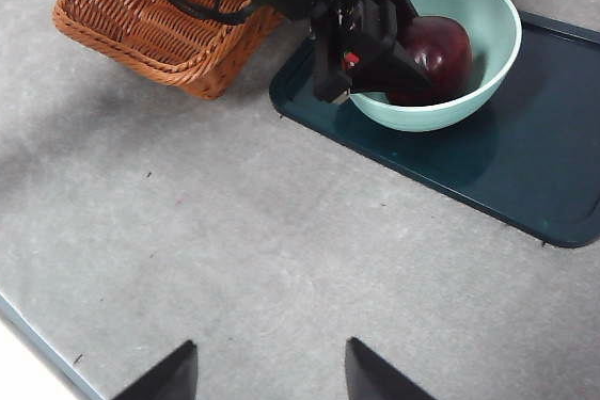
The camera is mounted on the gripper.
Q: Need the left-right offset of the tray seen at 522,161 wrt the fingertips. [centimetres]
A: Probably 17.1 centimetres right.
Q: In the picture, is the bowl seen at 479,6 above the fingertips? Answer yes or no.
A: Yes.
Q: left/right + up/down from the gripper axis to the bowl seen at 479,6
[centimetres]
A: The gripper should go 14.5 centimetres right and 10.1 centimetres up.
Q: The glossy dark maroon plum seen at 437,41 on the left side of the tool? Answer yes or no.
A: No
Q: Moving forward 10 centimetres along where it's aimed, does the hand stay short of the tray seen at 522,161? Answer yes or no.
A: Yes
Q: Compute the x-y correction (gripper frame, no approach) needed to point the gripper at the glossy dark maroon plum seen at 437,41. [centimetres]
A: It's 10.8 centimetres right and 7.9 centimetres up.
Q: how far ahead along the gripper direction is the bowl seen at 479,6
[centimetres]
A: Approx. 26.4 centimetres.
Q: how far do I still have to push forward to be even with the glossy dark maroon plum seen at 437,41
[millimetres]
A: 234 millimetres more.
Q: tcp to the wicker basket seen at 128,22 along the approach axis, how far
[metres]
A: Roughly 0.416 metres ahead of the tips.
